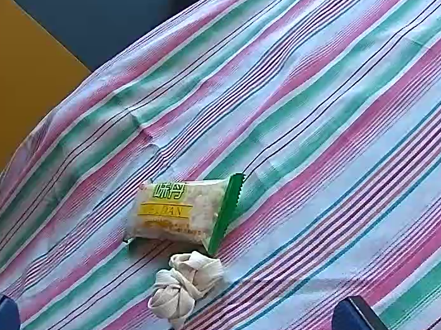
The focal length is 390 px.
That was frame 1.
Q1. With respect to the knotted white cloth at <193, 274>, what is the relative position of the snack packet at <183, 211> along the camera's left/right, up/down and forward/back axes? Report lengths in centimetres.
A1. left 0.7 centimetres; up 4.0 centimetres; forward 3.4 centimetres

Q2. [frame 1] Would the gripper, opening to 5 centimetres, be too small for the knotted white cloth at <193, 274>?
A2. no

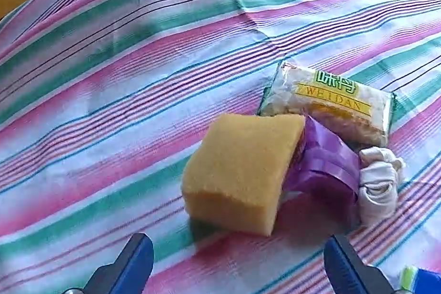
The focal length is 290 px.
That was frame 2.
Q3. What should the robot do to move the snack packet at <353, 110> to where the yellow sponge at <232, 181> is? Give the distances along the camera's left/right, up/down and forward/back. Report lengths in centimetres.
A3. left 8.8 centimetres; down 4.7 centimetres; back 4.7 centimetres

